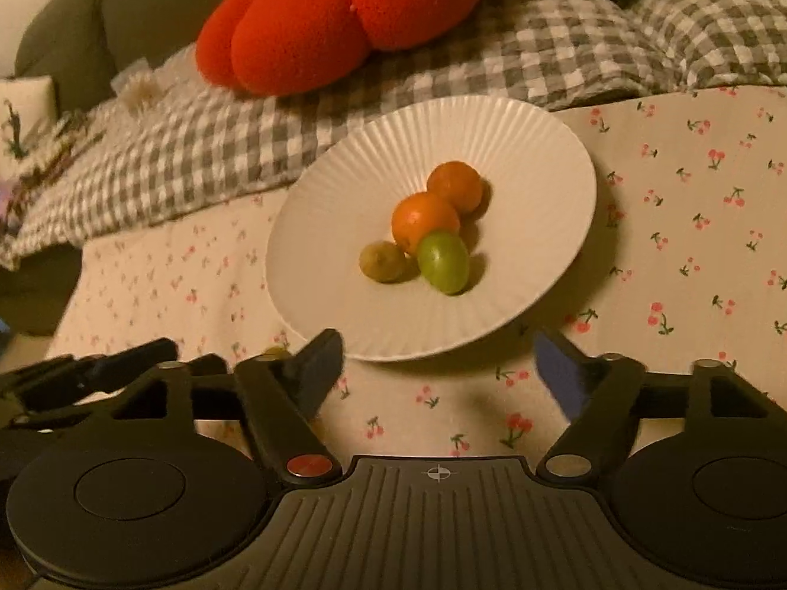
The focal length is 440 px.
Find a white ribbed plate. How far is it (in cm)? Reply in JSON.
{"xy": [536, 167], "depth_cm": 27.3}
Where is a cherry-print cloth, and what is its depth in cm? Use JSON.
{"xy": [736, 244], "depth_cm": 21.5}
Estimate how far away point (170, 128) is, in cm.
43.9
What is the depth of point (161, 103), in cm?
53.6
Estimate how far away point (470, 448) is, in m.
0.196
